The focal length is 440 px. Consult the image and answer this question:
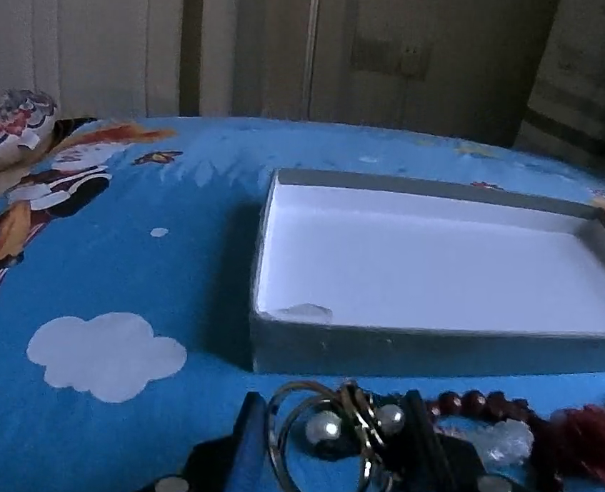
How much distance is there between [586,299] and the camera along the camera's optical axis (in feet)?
0.87

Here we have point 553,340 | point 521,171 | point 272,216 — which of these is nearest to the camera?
point 553,340

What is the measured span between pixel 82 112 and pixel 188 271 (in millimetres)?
939

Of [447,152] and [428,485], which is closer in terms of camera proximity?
[428,485]

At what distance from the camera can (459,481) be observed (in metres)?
0.07

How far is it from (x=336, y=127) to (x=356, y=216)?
0.25m

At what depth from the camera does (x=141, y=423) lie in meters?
0.17

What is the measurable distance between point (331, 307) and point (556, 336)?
12.2 centimetres

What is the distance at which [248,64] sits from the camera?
0.95 m

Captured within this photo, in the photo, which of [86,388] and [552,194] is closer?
[86,388]

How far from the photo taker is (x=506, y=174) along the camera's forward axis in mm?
478

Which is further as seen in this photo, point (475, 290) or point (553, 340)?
point (475, 290)

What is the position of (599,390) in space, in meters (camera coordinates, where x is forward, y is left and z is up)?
(0.195, -0.166, -0.077)

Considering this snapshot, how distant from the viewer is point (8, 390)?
17.4cm

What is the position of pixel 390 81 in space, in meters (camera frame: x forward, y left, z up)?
(0.973, -0.199, 0.392)

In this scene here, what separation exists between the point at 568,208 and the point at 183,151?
1.216ft

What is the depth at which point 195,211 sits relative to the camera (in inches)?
13.16

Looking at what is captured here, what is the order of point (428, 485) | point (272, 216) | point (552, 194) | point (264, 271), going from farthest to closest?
point (552, 194)
point (272, 216)
point (264, 271)
point (428, 485)

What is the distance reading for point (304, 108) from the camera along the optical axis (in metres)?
1.00

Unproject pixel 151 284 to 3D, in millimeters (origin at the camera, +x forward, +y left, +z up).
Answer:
(253, 91, -21)

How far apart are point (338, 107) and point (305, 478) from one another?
3.118ft

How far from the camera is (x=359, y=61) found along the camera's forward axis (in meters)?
0.95

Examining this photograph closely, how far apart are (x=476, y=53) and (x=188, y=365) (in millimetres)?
1003
